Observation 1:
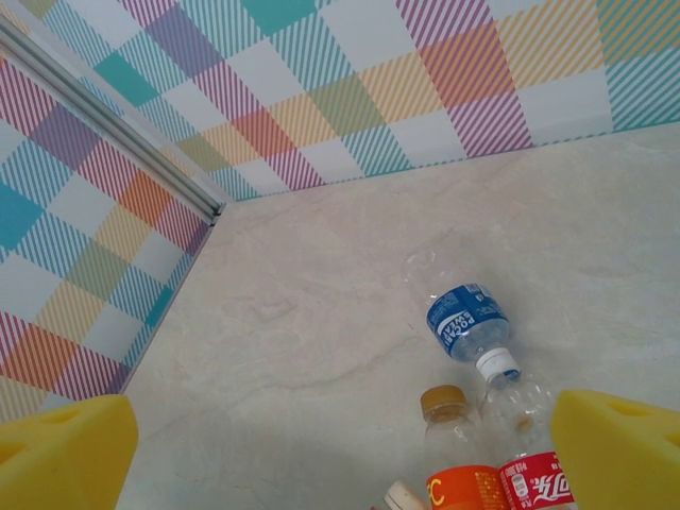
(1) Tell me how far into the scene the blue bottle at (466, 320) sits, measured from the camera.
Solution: Roughly 371 mm.
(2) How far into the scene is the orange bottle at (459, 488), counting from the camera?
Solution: Roughly 303 mm.
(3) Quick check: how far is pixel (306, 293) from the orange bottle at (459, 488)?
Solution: Roughly 346 mm.
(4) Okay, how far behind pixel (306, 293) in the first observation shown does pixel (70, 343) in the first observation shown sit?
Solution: Roughly 134 mm.
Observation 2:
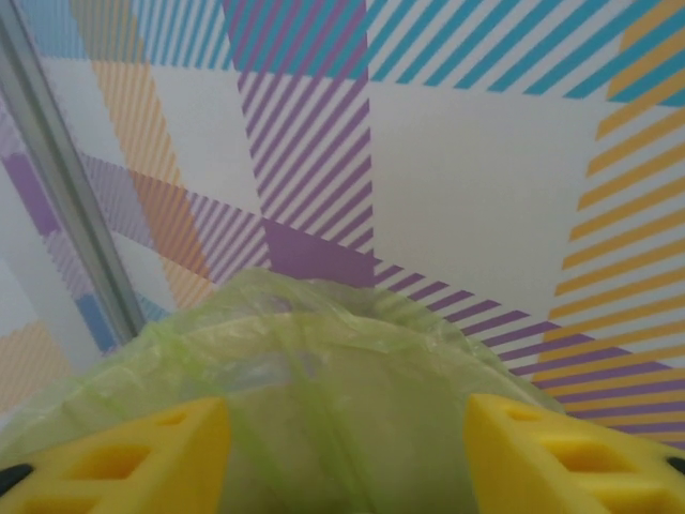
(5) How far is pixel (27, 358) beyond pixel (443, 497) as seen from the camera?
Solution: Roughly 217 mm.
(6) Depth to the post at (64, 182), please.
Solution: Roughly 423 mm.
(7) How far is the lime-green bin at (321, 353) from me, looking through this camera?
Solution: Roughly 246 mm.
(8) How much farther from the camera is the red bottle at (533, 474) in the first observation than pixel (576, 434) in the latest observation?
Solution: 209 mm.
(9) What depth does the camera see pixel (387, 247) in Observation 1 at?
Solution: Roughly 565 mm.
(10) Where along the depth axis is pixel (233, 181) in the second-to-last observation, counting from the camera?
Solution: Roughly 850 mm.
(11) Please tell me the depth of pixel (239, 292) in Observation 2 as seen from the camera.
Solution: Roughly 234 mm.
